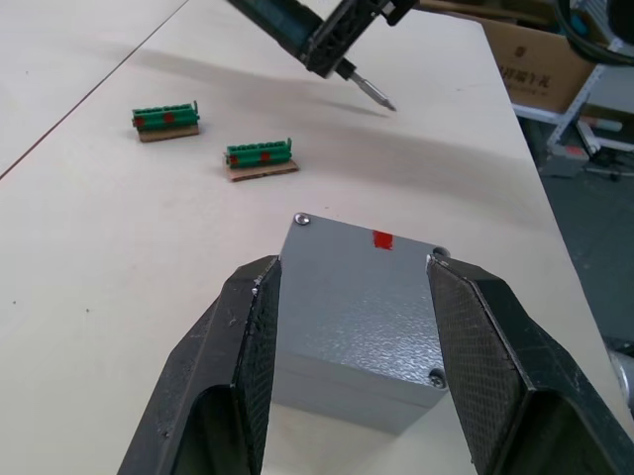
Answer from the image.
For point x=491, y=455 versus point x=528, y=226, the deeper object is point x=528, y=226.
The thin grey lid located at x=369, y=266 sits 16.9 centimetres from the camera.
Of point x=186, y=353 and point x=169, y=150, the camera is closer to point x=186, y=353.
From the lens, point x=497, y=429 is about 6.2 centimetres away.
